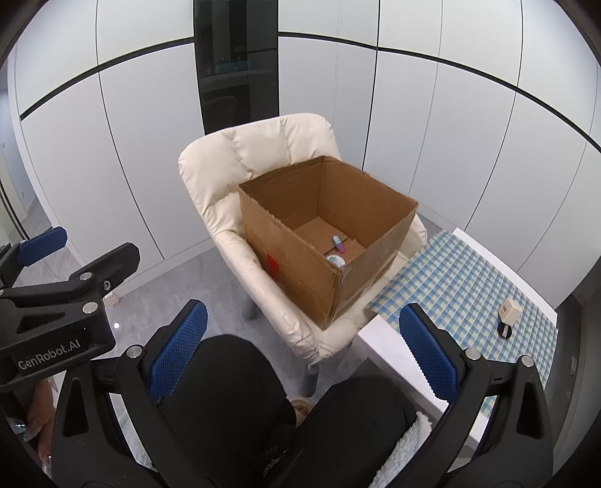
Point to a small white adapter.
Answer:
(510, 310)

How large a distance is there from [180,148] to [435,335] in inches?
39.53

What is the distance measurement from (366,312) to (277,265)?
0.795ft

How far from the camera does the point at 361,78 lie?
46.15 inches

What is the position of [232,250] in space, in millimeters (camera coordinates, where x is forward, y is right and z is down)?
(505, -156, 29)

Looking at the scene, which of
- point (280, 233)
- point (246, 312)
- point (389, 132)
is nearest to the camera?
point (280, 233)

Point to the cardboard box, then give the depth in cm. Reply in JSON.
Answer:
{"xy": [300, 270], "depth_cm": 42.7}

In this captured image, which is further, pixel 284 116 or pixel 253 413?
pixel 284 116

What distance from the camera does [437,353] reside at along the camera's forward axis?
0.07 meters

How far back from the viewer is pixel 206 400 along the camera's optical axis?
23.0 centimetres

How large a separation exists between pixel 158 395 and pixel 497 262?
2.829ft

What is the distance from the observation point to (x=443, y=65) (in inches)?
32.65

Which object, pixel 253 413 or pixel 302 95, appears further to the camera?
pixel 302 95

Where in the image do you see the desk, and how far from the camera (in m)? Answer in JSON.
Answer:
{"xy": [387, 346], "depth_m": 0.413}

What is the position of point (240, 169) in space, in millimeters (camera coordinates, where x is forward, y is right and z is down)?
(608, -171, -190)

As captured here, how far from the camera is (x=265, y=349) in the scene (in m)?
0.84

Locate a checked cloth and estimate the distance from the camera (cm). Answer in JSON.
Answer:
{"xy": [451, 285], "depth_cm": 51.4}

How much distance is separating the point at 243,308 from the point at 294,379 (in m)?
0.37

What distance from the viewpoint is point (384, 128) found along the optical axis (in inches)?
54.82

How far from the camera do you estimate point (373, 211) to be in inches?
22.64

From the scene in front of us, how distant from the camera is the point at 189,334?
0.09 metres
